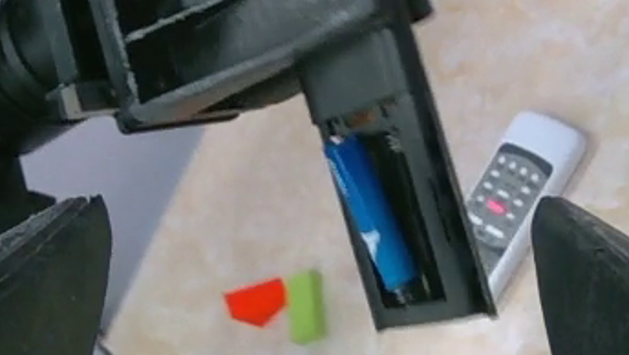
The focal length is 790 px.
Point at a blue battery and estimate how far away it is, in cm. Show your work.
Pixel: (350, 161)
Edge pixels: (340, 139), (401, 286)
Span in the image = √((401 − 340)² + (286 − 139)²) = 159 px
Actual span ≈ 4.2 cm
Distance from the camera = focal length × actual span ÷ span in the image = 790 × 4.2 ÷ 159 = 20.9 cm
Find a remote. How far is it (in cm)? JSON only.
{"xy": [538, 154], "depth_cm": 50.6}
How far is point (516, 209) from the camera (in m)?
0.498
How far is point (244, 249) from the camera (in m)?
0.680
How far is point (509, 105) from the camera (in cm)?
55.7
